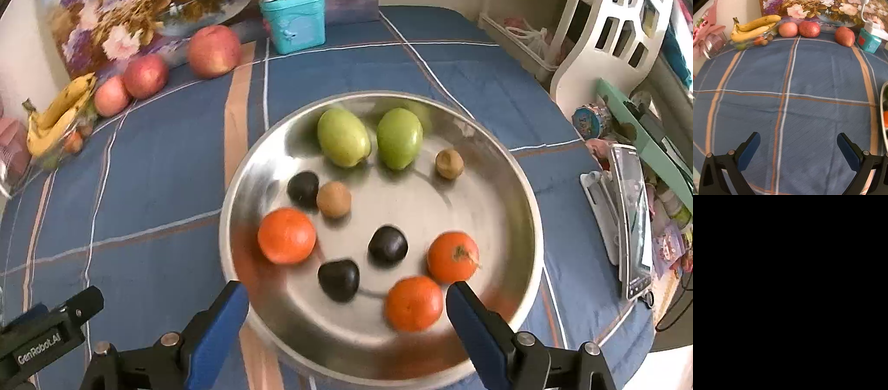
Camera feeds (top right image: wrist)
How far away does the spot at pixel (819, 42) sit from the point where this was shot in inches? No need to be exact. Answer: 10
Please report the distance between the lens and the spot at pixel (815, 90). Report lengths in inches. No need to be exact. Answer: 7
Can you tell me whether the spot at pixel (831, 59) or the spot at pixel (751, 152) is closer to the camera? Answer: spot at pixel (751, 152)
What depth does the camera see the spot at pixel (817, 168) at in inches? No need to be exact. Answer: 5
From this vantage point, how far off is the spot at pixel (725, 53) in inches? No need to be exact. Answer: 13
what is distance of the spot at pixel (843, 137) to the camera
Report lengths in inches. No need to be exact. Answer: 3
Distance of the spot at pixel (819, 42) relative to the spot at pixel (725, 53) in inches? No need to be exact. Answer: 16
